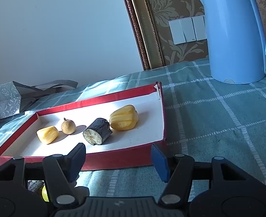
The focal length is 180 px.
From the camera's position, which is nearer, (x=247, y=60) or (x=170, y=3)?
(x=247, y=60)

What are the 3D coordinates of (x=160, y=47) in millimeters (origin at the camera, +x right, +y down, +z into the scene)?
(102, -221, 624)

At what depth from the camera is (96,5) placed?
2.077ft

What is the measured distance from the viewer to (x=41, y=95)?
66.8 cm

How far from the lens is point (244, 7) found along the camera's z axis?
274 millimetres

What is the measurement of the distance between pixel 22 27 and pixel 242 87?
924 mm

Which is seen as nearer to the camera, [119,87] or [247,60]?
[247,60]

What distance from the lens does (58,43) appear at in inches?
28.31

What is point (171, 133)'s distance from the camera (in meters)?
0.27

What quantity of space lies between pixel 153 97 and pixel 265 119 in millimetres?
222

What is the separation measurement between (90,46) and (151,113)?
20.41 inches

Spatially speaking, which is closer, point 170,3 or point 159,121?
point 159,121

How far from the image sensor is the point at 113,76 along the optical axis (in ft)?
2.50

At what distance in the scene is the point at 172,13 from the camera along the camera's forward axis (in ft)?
1.86

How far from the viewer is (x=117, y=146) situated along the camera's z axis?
0.27 metres

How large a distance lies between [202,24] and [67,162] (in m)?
0.65

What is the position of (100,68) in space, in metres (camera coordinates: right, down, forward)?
(-0.141, -0.171, 0.753)
